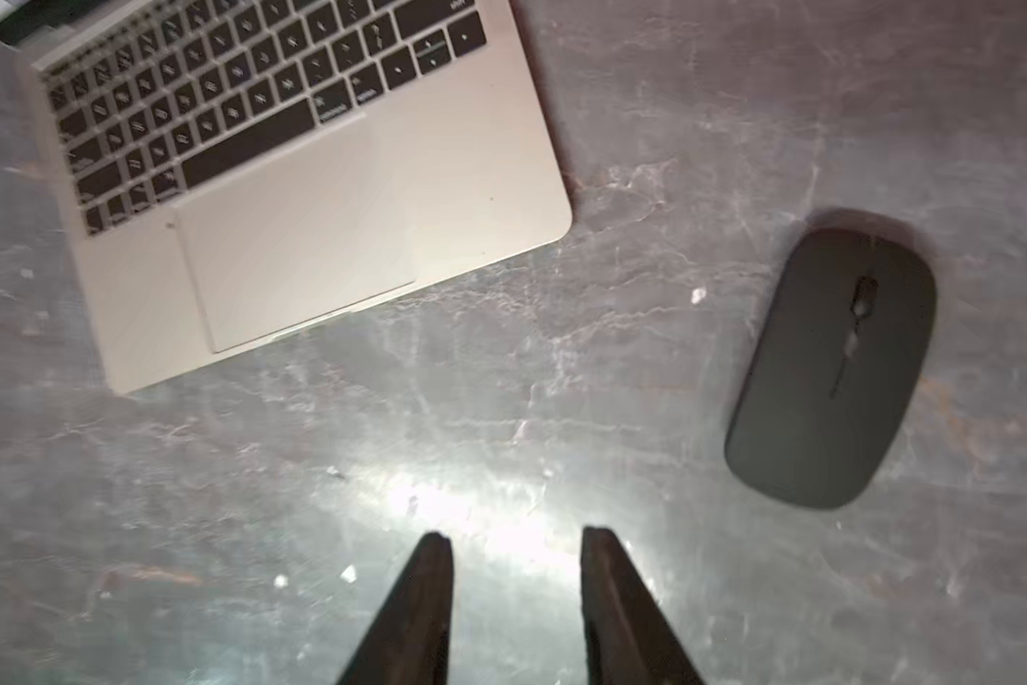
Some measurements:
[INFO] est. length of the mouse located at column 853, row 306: 11.5 cm.
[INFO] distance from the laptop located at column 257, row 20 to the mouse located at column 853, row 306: 32.6 cm.
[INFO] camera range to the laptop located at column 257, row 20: 26.9 cm.
